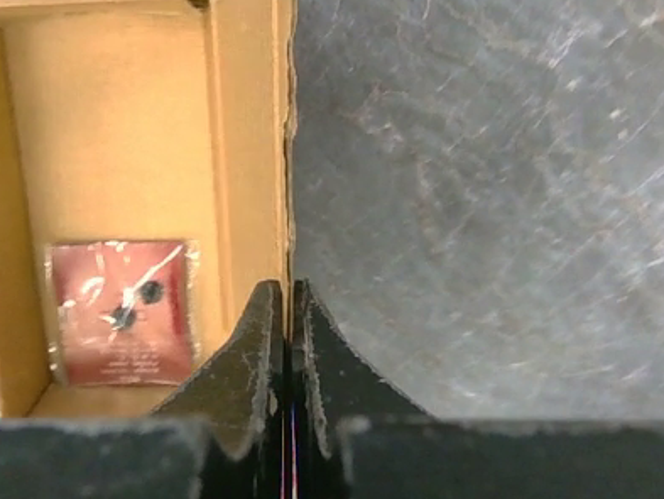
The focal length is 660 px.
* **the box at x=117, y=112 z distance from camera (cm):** 28.0
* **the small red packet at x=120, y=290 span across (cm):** 5.9
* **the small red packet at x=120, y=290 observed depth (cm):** 30.2
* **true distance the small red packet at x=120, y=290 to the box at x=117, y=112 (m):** 0.081
